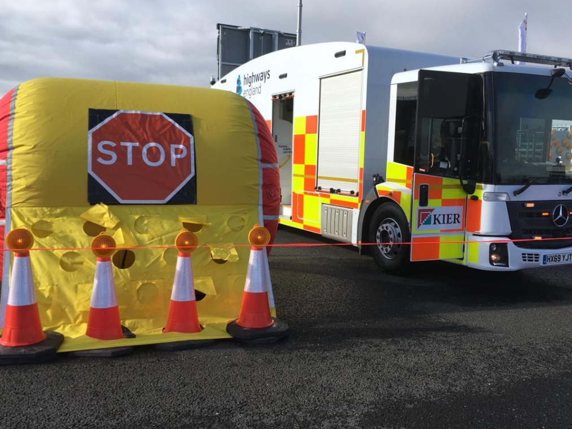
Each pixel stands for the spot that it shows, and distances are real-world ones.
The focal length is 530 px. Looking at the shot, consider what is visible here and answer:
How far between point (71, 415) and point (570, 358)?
3.75m

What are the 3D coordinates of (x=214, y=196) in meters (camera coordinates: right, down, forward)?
(-0.67, -0.17, 4.95)

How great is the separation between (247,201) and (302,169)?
3.73 meters

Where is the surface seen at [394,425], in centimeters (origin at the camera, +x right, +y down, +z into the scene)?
(65, 125, 315)

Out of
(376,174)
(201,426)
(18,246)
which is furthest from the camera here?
(376,174)

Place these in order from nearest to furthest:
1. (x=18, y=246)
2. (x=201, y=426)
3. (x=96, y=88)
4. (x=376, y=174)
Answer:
(x=201, y=426), (x=18, y=246), (x=96, y=88), (x=376, y=174)

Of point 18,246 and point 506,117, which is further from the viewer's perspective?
point 506,117

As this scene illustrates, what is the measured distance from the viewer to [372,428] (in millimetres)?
3103

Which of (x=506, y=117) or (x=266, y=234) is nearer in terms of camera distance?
(x=266, y=234)

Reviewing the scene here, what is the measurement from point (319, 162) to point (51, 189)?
448 cm

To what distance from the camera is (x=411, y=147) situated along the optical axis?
21.0 ft

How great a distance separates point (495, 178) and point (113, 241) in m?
3.95

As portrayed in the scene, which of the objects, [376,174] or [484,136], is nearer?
[484,136]

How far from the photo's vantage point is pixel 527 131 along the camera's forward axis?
229 inches

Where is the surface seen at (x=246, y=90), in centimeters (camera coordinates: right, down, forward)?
(-79, -249, 1066)

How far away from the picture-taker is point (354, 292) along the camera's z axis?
6.20 m

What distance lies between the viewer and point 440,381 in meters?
3.76

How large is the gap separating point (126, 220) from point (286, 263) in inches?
137

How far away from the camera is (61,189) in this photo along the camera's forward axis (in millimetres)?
4505

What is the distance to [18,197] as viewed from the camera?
14.5 feet

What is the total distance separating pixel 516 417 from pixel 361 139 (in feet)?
15.0

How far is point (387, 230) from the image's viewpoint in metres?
6.82

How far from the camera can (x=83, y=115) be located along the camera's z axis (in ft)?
15.3
